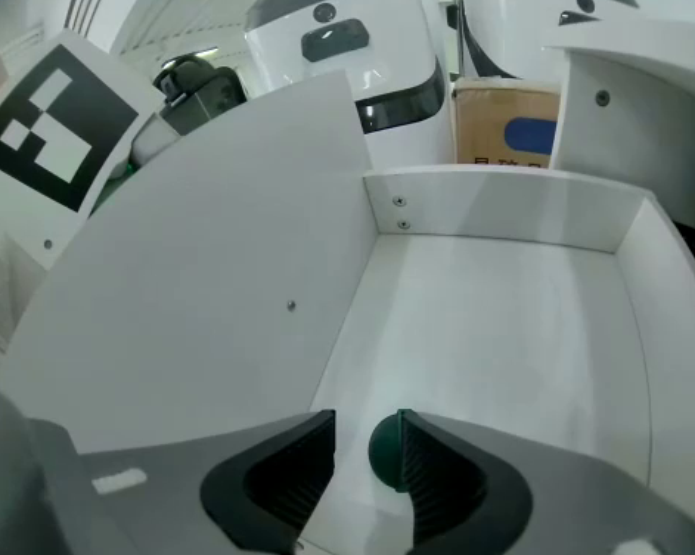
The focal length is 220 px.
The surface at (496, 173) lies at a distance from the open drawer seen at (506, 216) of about 4.9 cm.
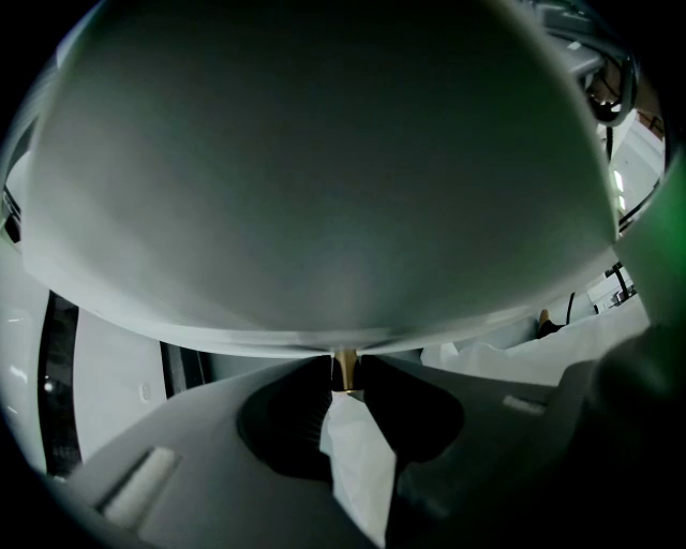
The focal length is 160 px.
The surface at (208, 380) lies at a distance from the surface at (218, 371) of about 6.1 cm.
